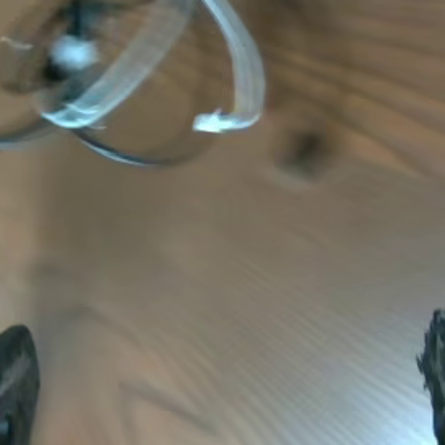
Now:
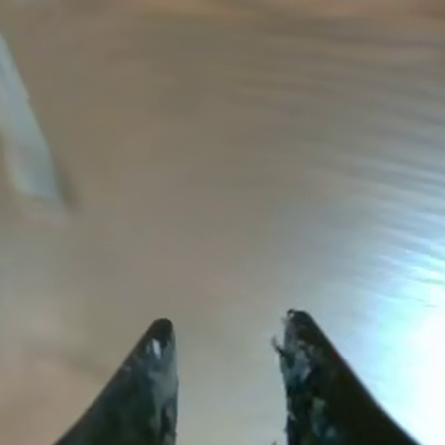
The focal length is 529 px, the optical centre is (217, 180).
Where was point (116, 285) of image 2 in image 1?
[240, 346]
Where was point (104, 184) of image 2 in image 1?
[252, 263]
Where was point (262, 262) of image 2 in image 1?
[391, 349]
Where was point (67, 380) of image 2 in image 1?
[157, 423]
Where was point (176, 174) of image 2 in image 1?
[326, 268]
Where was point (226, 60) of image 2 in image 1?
[393, 196]
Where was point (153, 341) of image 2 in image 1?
on the gripper
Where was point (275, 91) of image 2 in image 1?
[431, 227]
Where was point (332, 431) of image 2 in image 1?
on the gripper
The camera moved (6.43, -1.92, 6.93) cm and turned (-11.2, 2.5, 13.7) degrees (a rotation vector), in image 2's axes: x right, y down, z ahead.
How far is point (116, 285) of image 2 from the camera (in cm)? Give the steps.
Match in image 1: (240, 346)
Lens distortion: small
Without the rotation = (240, 346) rotated by (11.2, -2.5, -13.7) degrees = (242, 231)
Shift in x = 242 - 116 = 126 px
Pixels from centre = 242 - 217 = 25 px
Depth = (focal length * move right - pixels from centre * move ahead) / shift = (529 * 6.43 - 25 * 6.93) / 126 = (3401.47 - 173.25) / 126 = 3228.22 / 126 = 25.6 cm
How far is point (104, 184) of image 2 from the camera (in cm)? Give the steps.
Match in image 1: (252, 263)
Lens distortion: small
Without the rotation = (252, 263) rotated by (11.2, -2.5, -13.7) degrees = (235, 152)
Shift in x = 235 - 104 = 131 px
Pixels from centre = 235 - 217 = 18 px
Depth = (focal length * move right - pixels from centre * move ahead) / shift = (529 * 6.43 - 18 * 6.93) / 131 = (3401.47 - 124.74) / 131 = 3276.73 / 131 = 25.0 cm
